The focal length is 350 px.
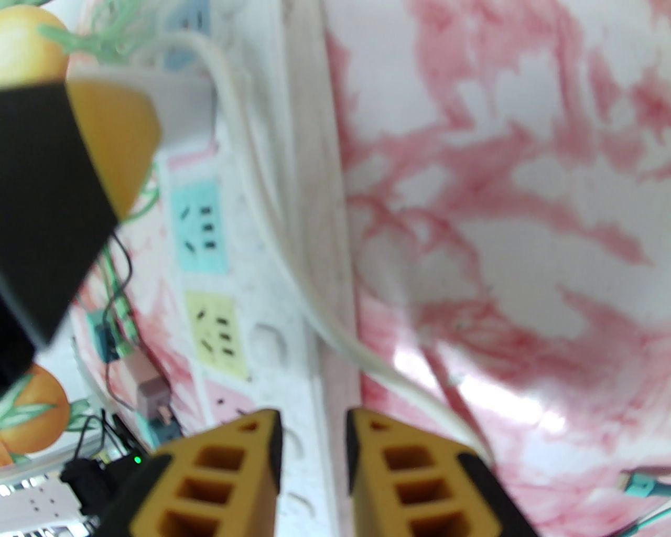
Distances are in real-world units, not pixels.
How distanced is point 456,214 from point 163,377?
0.817 ft

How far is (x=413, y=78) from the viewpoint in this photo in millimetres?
97

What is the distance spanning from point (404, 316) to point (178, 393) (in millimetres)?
203

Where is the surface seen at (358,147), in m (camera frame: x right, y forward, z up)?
(0.015, 0.114, 0.036)

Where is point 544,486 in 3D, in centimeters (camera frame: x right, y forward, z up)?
(8.9, 8.6, -9.0)

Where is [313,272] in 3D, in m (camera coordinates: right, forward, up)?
(0.000, 0.104, -0.005)

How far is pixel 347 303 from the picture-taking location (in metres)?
0.12

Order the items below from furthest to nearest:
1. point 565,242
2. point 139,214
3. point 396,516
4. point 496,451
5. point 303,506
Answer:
point 139,214 > point 303,506 > point 496,451 > point 565,242 > point 396,516

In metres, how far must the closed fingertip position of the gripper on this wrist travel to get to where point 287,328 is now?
0.03

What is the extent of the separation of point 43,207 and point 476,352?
123 millimetres

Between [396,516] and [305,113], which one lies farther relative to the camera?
[305,113]

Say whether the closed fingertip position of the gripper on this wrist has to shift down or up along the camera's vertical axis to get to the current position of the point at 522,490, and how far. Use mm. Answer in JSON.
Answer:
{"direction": "down", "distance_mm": 45}

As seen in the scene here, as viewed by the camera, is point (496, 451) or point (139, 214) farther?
point (139, 214)

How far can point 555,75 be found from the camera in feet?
0.23

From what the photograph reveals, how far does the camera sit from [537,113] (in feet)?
0.25

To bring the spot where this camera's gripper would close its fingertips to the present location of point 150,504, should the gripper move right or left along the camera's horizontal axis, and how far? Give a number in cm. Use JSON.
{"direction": "left", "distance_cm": 3.1}

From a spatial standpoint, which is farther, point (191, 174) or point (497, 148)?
point (191, 174)

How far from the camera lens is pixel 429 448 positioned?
65mm

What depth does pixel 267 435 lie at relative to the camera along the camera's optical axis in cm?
7.2

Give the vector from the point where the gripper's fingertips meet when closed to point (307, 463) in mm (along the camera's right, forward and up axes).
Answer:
(-5, 26, -31)

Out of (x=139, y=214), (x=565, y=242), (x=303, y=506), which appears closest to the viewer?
(x=565, y=242)

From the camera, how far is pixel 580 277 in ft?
0.25

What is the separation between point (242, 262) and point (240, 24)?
0.08 m

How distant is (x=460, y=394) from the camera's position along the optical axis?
0.11m

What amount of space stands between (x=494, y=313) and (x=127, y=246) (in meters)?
0.25

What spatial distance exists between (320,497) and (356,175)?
0.13 m

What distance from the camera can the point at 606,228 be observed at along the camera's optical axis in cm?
7.0
